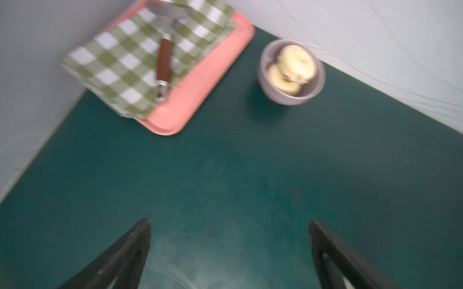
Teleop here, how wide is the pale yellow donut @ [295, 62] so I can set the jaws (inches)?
2.7 in
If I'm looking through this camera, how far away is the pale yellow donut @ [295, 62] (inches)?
10.7 in
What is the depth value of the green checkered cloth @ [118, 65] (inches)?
11.0 in
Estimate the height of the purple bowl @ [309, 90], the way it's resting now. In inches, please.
3.0 in
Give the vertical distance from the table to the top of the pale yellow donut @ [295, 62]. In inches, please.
3.1 in
